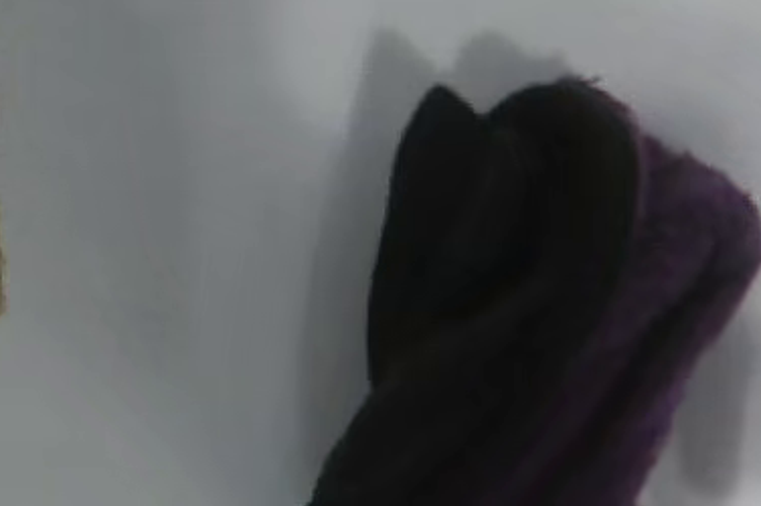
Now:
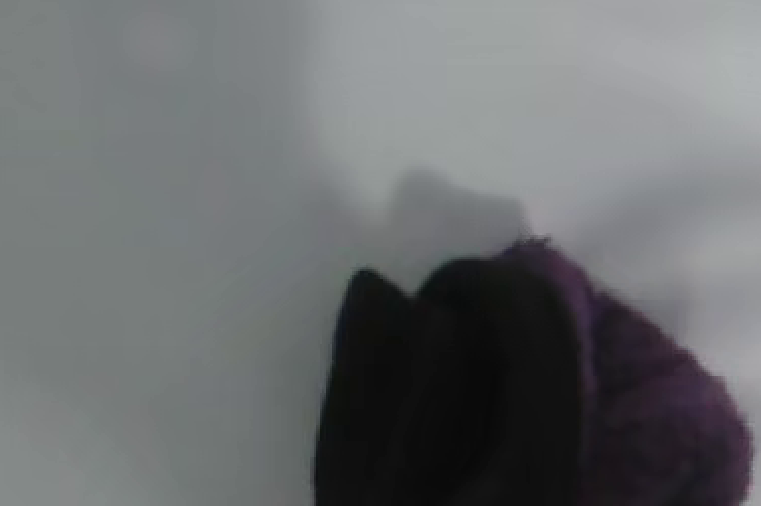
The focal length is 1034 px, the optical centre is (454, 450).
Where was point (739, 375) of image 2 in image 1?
hidden
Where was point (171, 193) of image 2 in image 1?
[225, 166]
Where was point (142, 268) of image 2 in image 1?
[193, 229]
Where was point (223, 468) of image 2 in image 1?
[245, 411]
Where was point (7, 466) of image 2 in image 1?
[49, 396]
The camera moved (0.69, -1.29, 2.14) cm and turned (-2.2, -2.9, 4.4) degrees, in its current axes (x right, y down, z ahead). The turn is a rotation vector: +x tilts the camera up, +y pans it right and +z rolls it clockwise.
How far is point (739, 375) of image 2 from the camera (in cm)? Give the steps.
Match in image 1: hidden, so can't triangulate
Depth ≈ 12.8 cm
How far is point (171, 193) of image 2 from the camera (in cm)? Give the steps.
Match in image 1: (225, 166)
Lens distortion: small
Without the rotation = (225, 166) rotated by (2.2, 2.9, -4.4) degrees = (255, 143)
Shift in x = 255 - 171 = 84 px
Pixels from centre = 255 - 454 = -199 px
Depth = (focal length · move right - pixels from centre · move ahead) / shift = (1034 · 0.69 - (-199) · 2.14) / 84 = (713.46 - (-425.86)) / 84 = 1139.32 / 84 = 13.6 cm
